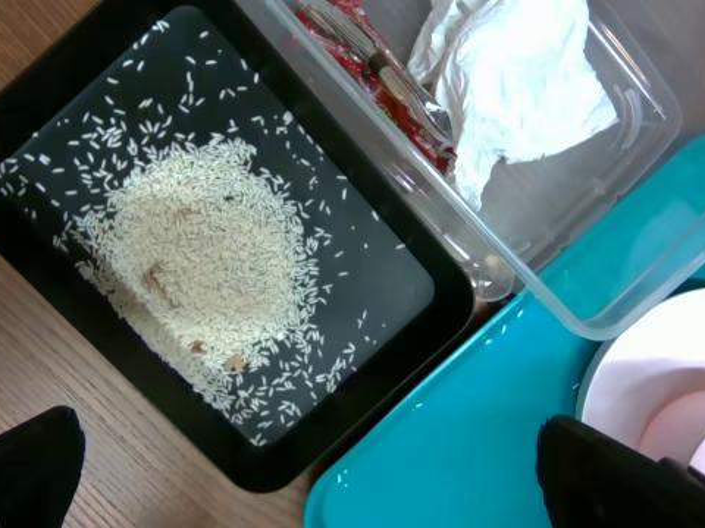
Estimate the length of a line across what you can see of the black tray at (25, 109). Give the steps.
Actual span ≈ 28.3 cm
Edge pixels: (47, 52), (372, 414)
Apparent span = sqrt((372 - 47)^2 + (414 - 52)^2) = 486 px
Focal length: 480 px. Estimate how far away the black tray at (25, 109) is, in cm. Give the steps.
Depth = focal length * actual span / apparent span = 480 * 28.3 / 486 = 28.0 cm
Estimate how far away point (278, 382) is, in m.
0.320
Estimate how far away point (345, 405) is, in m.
0.316
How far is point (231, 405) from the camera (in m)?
0.319
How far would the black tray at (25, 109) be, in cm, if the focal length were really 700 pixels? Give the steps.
Depth = focal length * actual span / apparent span = 700 * 28.3 / 486 = 40.8 cm
